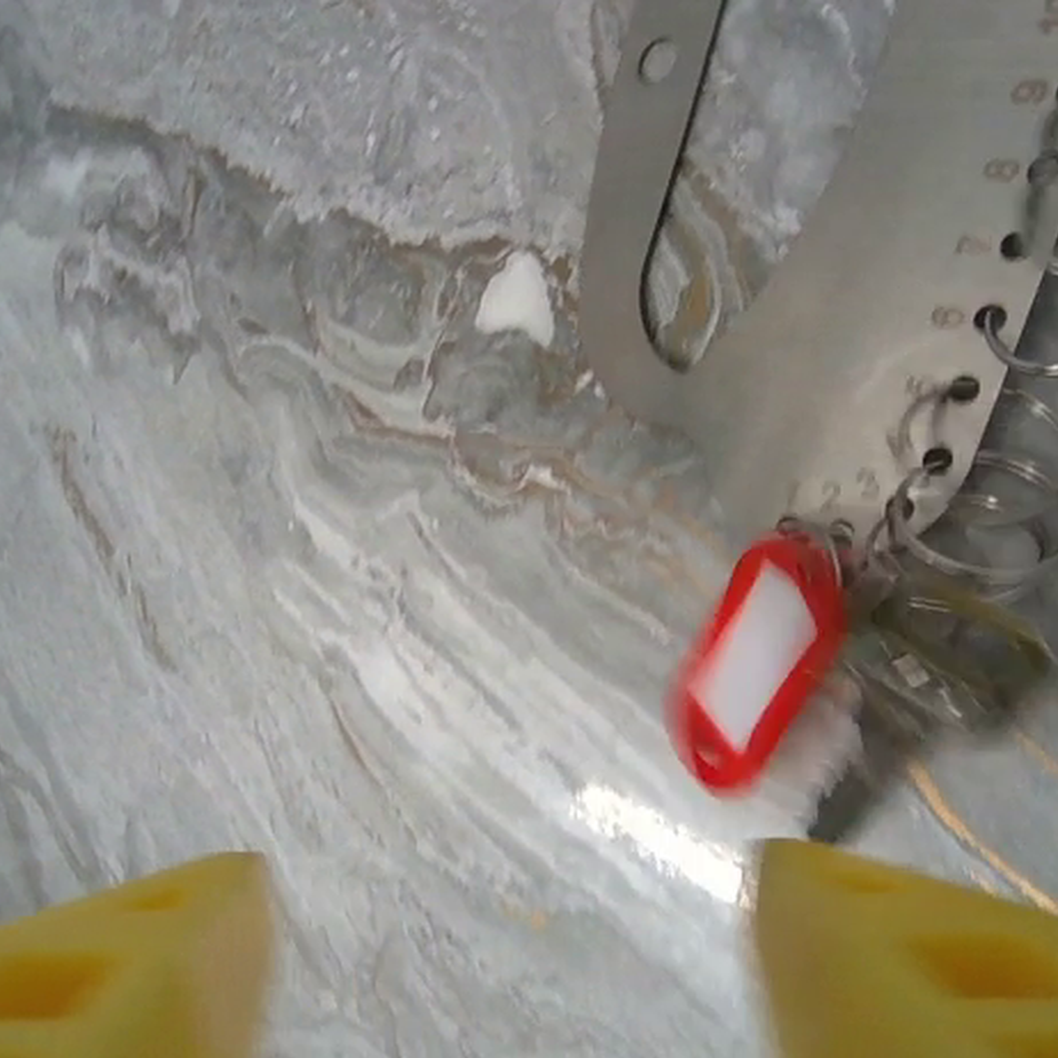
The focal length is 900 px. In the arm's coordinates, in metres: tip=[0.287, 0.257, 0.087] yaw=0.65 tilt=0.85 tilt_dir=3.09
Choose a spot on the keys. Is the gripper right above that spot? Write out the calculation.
Keys: pixel (759, 665)
Where the gripper would land: (793, 781)
Gap right in the image ≈ 0.002 m
Gap up in the image ≈ 0.020 m
Image right, in the arm's axes = (cos(yaw), sin(yaw)) = (cos(0.65), sin(0.65)) = (0.796, 0.605)
Image up, in the arm's axes = (-sin(yaw), cos(yaw)) = (-0.605, 0.796)
Move = gap right × image right + gap up × image up = 0.002 × (0.796, 0.605) + 0.020 × (-0.605, 0.796) = (-0.011, 0.017) m
New position = tip + move = (0.287, 0.257) + (-0.011, 0.017) = (0.276, 0.274) m
Length of the move = √((-0.011)² + 0.017²) = 0.02025 m
Lined up (within 0.02 m)? 0.02025 ≥ 0.02, so no
